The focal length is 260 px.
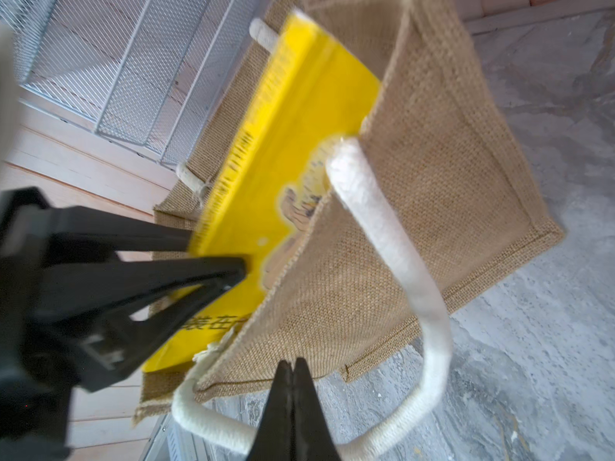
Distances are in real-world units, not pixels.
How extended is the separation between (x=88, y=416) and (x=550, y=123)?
2.797 feet

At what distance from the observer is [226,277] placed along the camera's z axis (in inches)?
4.71

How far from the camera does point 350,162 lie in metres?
0.077

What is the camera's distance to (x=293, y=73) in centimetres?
8.7

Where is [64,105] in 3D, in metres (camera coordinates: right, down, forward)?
(-0.315, -0.152, 0.316)

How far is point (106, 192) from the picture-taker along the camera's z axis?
0.390 m

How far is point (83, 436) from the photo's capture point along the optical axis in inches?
20.41

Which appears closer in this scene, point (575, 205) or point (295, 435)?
point (295, 435)

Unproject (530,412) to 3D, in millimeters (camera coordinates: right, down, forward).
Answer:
(169, 129, 207)

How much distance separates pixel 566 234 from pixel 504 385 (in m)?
0.126

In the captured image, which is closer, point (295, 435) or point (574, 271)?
point (295, 435)

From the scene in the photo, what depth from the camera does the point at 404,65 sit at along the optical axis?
7.4 cm

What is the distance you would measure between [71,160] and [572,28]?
2.009ft

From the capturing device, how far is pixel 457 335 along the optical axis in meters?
0.253

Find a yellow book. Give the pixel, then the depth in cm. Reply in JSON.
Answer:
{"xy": [290, 160], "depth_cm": 10.6}

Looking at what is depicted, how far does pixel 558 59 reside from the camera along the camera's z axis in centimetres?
26.3

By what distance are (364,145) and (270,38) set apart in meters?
0.175

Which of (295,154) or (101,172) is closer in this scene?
(295,154)
